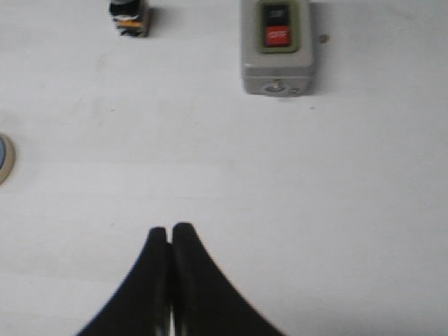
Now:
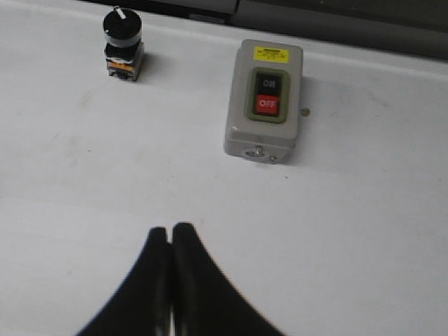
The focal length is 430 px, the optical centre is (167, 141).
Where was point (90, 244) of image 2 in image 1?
[125, 196]
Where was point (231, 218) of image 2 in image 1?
[256, 153]
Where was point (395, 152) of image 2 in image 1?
[420, 63]
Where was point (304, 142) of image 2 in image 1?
[322, 68]
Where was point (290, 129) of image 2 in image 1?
[306, 56]
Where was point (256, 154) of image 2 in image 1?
[276, 88]
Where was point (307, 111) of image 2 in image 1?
[325, 37]
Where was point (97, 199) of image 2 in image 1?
[126, 153]
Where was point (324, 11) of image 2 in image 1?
out of view
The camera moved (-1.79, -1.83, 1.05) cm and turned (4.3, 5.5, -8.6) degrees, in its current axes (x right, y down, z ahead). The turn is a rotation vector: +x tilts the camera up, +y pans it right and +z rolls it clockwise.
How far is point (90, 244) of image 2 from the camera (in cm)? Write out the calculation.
Match in image 1: (125, 196)
Lens distortion: small
Without the rotation = (125, 196) rotated by (-4.3, -5.5, 8.6) degrees = (72, 220)
Shift in y = 220 - 244 = -24 px
Pixels from centre = 220 - 141 = 79 px
Depth = (focal length * move down - pixels from centre * move ahead) / shift = (430 * (-1.83) - 79 * 1.05) / (-24) = (-786.9 - 82.95) / (-24) = -869.85 / (-24) = 36.2 cm
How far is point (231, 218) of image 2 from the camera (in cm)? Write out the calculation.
Match in image 1: (256, 153)
Lens distortion: small
Without the rotation = (256, 153) rotated by (-4.3, -5.5, 8.6) degrees = (209, 195)
Shift in y = 195 - 218 = -23 px
Pixels from centre = 195 - 141 = 54 px
Depth = (focal length * move down - pixels from centre * move ahead) / shift = (430 * (-1.83) - 54 * 1.05) / (-23) = (-786.9 - 56.7) / (-23) = -843.6 / (-23) = 36.7 cm
